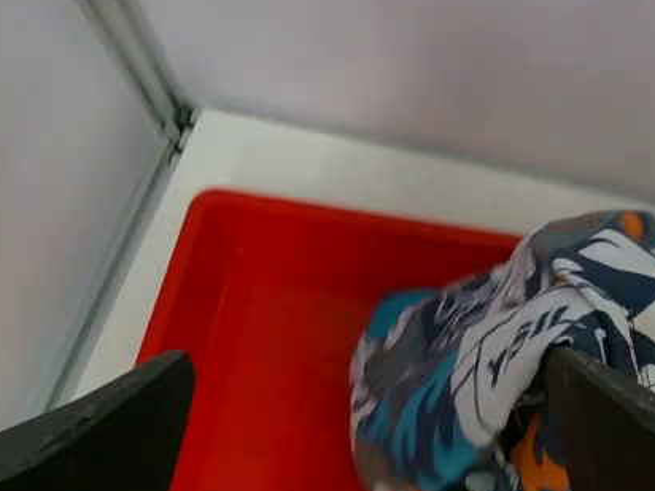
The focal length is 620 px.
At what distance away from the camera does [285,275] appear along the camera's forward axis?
0.524 meters

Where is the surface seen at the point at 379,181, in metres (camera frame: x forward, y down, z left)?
(0.561, -0.056, -0.047)

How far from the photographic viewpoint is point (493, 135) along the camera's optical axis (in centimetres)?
51.5

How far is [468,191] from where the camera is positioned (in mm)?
547

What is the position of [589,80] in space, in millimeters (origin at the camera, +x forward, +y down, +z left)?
(422, -114, -180)

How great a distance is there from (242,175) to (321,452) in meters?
0.259

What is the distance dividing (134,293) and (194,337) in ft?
0.296

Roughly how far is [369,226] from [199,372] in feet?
0.591

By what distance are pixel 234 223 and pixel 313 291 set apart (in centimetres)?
8.6

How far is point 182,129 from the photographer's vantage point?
2.050 feet

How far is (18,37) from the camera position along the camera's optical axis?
0.432m

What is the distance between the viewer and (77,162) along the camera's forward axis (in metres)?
0.515

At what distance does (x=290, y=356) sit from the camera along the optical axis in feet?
1.643

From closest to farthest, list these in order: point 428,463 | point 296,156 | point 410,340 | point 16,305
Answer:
point 428,463 < point 410,340 < point 16,305 < point 296,156

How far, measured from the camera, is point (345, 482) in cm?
45.4

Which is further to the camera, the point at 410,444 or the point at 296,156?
the point at 296,156

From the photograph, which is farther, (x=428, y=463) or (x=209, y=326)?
(x=209, y=326)

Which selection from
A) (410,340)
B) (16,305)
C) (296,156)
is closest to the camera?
(410,340)

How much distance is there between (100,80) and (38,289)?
174 mm

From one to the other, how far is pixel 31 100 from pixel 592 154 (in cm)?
42.3

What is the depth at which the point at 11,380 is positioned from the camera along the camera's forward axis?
0.497 m

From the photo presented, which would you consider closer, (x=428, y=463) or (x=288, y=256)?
(x=428, y=463)

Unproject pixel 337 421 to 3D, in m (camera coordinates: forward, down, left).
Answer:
(0.473, 0.137, -0.008)
